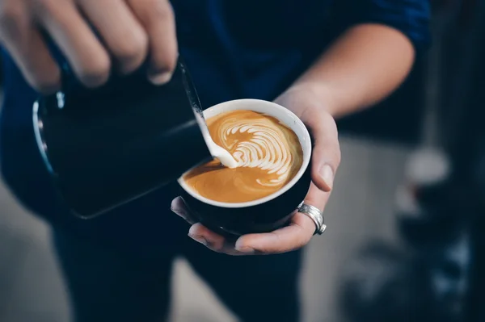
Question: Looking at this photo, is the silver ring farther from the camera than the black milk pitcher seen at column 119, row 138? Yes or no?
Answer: yes

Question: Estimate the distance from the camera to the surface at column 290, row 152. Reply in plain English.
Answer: Depth: 51.0 centimeters.

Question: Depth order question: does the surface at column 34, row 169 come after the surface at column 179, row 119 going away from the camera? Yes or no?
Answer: yes

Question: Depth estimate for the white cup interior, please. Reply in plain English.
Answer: Looks like 52.8 centimeters.

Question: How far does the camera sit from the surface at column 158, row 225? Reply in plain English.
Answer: The depth is 59.0 centimeters.

